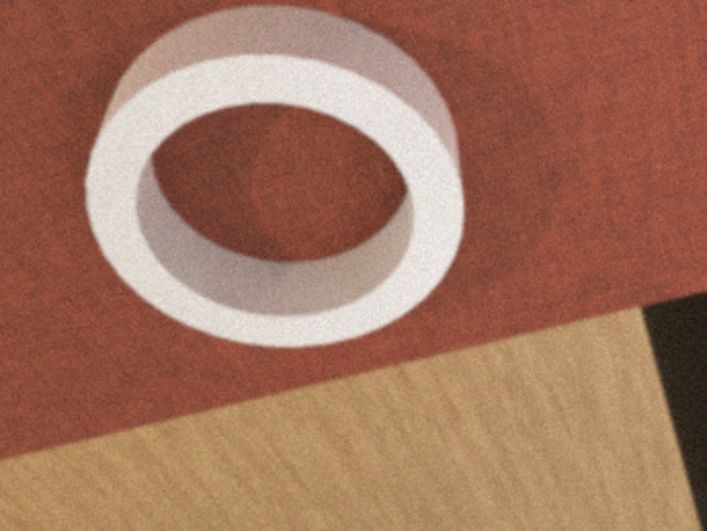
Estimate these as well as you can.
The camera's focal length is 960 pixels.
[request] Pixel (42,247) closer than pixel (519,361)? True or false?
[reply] True
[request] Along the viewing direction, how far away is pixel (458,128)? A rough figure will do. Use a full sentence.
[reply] Seen from the camera, pixel (458,128) lies at a depth of 269 mm.
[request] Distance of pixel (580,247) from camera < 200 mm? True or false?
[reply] False
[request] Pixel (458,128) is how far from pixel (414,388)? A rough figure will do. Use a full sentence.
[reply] distance from pixel (414,388) to pixel (458,128) is roughly 1152 mm
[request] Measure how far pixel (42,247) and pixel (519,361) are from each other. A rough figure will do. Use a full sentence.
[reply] Taking depth into account, pixel (42,247) and pixel (519,361) are 1112 mm apart.
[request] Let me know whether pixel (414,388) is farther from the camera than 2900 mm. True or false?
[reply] False
